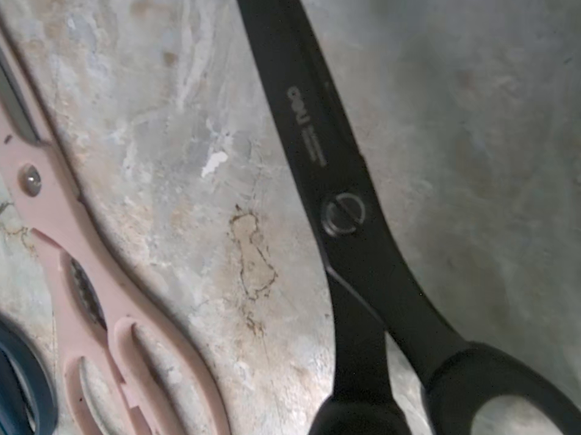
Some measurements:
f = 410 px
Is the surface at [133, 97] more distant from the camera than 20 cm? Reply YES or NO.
NO

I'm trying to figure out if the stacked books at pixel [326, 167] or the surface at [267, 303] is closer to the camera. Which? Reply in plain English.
This photo doesn't show any stacked books.

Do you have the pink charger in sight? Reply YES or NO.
NO

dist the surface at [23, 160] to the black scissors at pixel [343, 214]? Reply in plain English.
roughly 13.3 cm

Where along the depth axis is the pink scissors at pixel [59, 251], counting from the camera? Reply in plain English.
Roughly 16.2 cm.

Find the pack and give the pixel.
I can't tell, because I don't see any pack.

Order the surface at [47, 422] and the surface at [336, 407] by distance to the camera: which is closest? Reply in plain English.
It's the surface at [336, 407].

